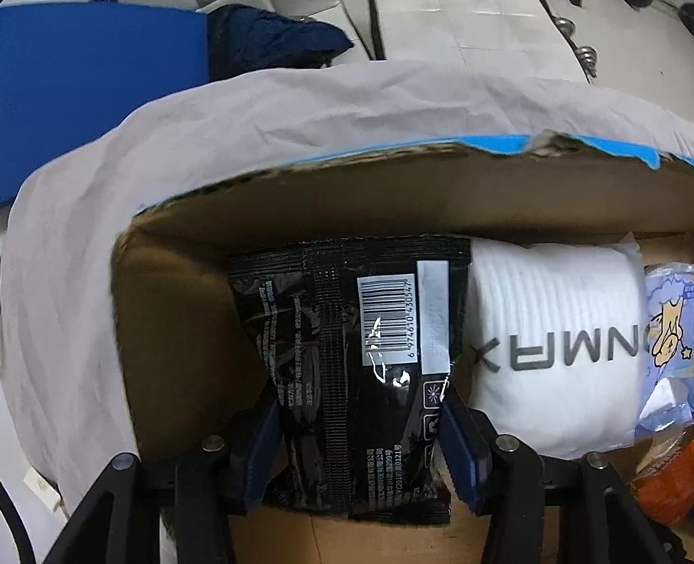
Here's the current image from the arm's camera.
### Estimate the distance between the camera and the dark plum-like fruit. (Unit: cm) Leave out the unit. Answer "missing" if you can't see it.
missing

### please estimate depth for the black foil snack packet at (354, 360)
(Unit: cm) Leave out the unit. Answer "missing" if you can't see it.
9.2

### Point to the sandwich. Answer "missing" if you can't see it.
missing

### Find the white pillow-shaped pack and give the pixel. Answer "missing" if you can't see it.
(553, 350)

